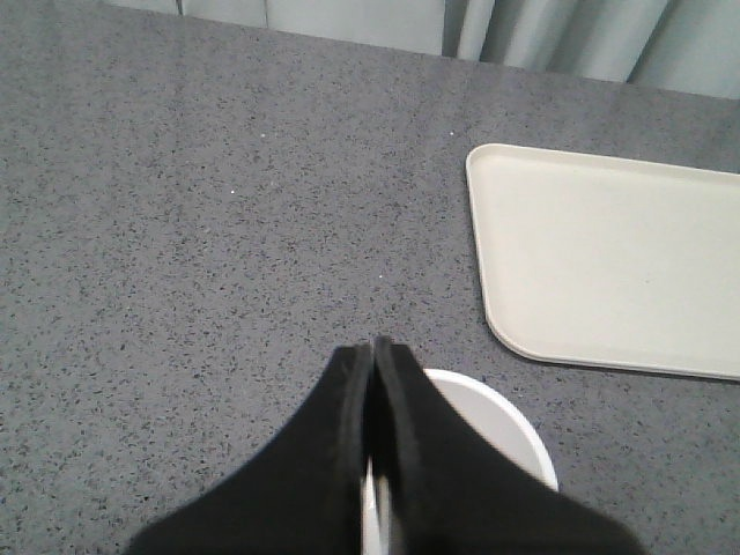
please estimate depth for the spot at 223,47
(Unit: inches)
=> Its depth is about 22.1 inches.
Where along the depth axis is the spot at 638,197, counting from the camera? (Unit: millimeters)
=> 497 millimeters.
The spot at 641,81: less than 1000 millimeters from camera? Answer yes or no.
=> yes
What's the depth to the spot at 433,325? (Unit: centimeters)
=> The depth is 37.9 centimeters.
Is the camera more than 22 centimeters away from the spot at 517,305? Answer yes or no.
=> yes
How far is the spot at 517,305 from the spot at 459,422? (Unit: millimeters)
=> Around 325 millimeters.
